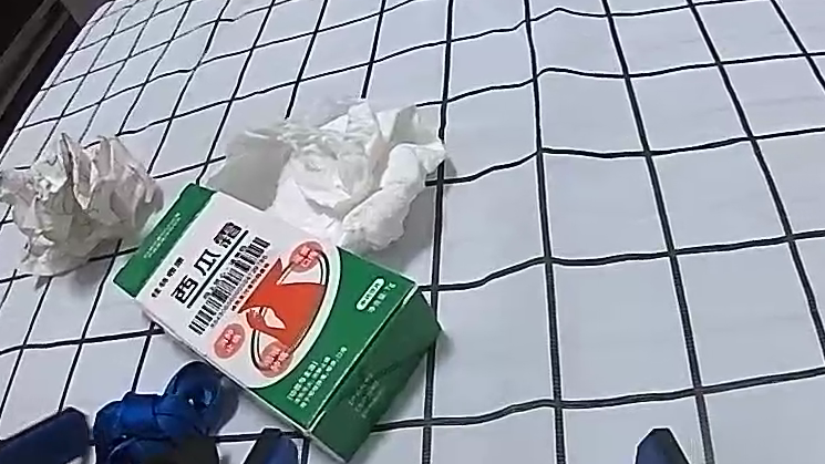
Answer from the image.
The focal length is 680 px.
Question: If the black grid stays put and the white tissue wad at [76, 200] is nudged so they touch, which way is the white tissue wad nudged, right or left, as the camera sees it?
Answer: Right

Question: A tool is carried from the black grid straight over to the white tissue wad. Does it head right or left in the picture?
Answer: Left

